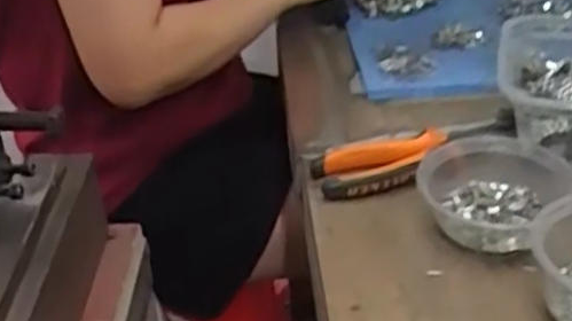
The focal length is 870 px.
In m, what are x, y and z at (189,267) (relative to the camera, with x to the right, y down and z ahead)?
(-0.107, 0.120, 0.981)

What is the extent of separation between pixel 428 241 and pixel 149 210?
0.38m

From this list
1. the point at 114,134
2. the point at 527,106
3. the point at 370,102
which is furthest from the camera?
the point at 114,134

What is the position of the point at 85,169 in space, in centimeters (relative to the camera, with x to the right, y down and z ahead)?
(-14.8, 0.7, 66.0)

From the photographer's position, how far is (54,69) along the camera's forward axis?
2.771ft

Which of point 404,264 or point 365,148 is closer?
point 404,264

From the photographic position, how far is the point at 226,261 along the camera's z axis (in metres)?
0.98

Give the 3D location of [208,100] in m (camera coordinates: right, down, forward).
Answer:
(-0.084, -0.065, 0.964)

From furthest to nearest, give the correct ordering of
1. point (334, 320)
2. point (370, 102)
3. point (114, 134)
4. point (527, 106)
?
point (114, 134)
point (370, 102)
point (527, 106)
point (334, 320)

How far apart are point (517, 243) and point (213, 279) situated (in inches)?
18.61

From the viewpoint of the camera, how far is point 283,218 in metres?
0.94

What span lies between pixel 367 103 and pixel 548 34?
0.18 metres

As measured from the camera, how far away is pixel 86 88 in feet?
2.82

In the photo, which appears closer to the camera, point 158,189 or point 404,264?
point 404,264

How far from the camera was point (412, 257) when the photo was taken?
0.62 metres

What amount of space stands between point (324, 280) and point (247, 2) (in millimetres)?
421

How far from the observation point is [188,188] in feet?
2.98

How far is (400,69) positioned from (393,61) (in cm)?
1.1

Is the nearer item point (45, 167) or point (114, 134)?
point (45, 167)

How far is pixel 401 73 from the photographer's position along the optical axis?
85.1 centimetres

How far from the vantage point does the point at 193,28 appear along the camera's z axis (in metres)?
0.90

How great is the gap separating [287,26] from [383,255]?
1.322 ft

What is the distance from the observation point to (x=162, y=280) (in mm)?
991
